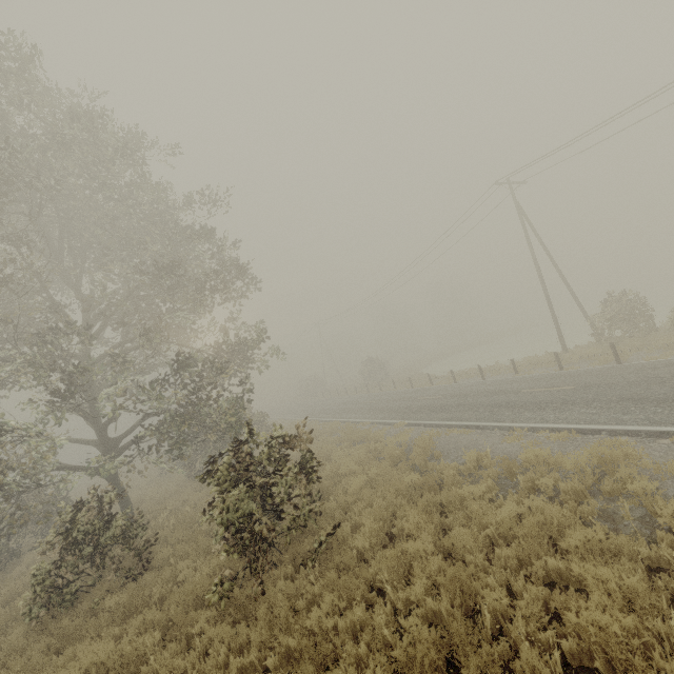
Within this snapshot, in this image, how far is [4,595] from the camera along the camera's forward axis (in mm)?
10000

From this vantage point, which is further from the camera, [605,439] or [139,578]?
[139,578]

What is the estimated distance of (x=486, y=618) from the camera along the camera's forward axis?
4461 mm

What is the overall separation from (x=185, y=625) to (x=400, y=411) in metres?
14.7

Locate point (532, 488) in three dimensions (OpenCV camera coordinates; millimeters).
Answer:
(4178, 3232, 7207)

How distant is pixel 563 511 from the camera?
19.5ft

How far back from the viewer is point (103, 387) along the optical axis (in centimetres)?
1520

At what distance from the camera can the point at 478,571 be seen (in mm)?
5504

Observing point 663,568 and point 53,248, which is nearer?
point 663,568

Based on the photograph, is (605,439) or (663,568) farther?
(605,439)

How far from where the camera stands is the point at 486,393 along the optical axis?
1659 cm

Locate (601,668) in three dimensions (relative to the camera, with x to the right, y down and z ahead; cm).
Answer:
(277, 346, 352)

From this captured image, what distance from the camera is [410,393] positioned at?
2469 centimetres

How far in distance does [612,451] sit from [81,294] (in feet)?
64.2

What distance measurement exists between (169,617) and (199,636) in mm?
1378

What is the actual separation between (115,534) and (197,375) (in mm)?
5590

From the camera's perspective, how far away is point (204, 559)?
8.96 metres

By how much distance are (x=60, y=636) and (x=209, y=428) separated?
648 cm

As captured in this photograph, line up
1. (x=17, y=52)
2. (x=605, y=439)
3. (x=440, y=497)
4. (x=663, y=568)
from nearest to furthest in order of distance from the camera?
(x=663, y=568) < (x=440, y=497) < (x=605, y=439) < (x=17, y=52)

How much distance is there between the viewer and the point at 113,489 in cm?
984

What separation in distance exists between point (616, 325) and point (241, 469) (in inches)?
845

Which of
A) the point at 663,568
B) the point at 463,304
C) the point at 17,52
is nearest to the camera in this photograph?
the point at 663,568
